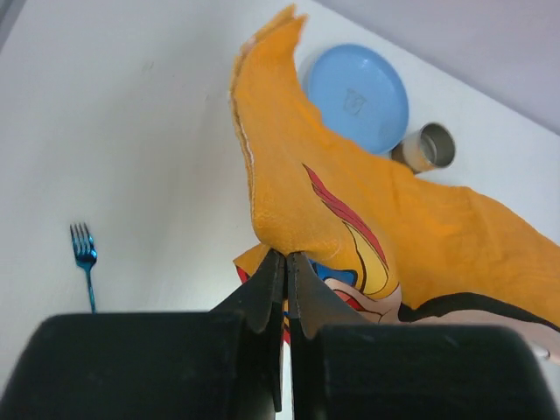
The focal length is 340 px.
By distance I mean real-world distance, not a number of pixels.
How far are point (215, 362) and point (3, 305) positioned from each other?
19.28 inches

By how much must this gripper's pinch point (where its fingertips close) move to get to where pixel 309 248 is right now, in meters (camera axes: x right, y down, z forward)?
(0.010, -0.002, 0.007)

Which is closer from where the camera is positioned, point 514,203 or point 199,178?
point 199,178

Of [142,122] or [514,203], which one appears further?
[514,203]

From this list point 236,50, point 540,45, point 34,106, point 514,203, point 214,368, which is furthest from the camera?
point 514,203

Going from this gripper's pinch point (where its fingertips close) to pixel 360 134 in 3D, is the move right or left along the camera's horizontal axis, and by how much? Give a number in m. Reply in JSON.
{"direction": "right", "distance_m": 0.129}

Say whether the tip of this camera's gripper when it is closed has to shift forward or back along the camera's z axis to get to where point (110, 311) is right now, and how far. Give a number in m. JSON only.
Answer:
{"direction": "forward", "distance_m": 0.280}

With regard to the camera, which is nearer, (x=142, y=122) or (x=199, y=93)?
(x=142, y=122)

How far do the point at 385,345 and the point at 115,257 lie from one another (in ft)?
1.530

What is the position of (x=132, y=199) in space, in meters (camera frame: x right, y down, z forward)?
(-0.202, -0.015, 0.453)

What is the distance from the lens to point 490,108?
72.2cm

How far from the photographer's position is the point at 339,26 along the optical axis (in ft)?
2.007

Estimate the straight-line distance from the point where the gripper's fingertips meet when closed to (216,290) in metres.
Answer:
0.351

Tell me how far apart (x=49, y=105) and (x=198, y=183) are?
0.690 feet

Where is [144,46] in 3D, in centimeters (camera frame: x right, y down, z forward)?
(-20.1, -23.5, 48.6)

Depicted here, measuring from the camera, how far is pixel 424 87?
0.663 metres

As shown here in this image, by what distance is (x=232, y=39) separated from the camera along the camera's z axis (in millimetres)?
534

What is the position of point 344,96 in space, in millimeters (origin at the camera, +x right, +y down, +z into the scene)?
(103, -197, 589)

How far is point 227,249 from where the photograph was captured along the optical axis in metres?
0.487

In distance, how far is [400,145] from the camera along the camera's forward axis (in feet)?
1.922

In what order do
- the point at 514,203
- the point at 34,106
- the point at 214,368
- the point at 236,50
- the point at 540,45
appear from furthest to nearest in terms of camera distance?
the point at 514,203 → the point at 540,45 → the point at 236,50 → the point at 34,106 → the point at 214,368

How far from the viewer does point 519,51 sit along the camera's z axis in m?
0.614

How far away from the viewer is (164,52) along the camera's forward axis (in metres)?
0.495

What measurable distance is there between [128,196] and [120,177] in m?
0.028

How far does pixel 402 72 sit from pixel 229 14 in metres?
0.334

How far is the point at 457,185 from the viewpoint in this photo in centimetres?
65.6
